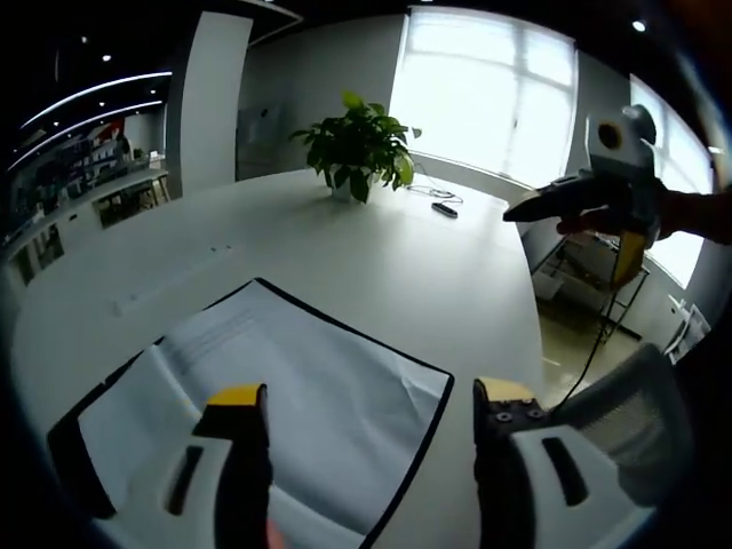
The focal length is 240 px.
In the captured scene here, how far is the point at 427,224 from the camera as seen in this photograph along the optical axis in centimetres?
68.4

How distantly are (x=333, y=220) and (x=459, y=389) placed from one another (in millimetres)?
504

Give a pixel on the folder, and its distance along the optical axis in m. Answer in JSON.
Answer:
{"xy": [333, 378], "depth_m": 0.223}

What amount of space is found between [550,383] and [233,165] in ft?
11.940

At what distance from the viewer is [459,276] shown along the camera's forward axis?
45.0cm

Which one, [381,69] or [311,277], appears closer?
[311,277]

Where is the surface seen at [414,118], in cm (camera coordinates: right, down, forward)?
(44.3, -150.9, 195.1)

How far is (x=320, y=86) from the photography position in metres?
2.088

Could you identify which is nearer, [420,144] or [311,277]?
[311,277]

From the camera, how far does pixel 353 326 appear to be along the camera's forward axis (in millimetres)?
302

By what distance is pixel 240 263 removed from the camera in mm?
387

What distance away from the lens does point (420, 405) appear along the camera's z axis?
201 mm

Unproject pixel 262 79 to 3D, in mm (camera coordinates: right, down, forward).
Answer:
(-1461, -2684, 2256)

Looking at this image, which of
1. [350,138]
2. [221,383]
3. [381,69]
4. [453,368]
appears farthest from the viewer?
[381,69]

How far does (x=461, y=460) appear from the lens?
162 mm

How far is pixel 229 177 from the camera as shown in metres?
2.398

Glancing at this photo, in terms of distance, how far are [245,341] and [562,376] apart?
5.670 ft

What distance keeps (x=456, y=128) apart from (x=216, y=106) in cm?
248.8
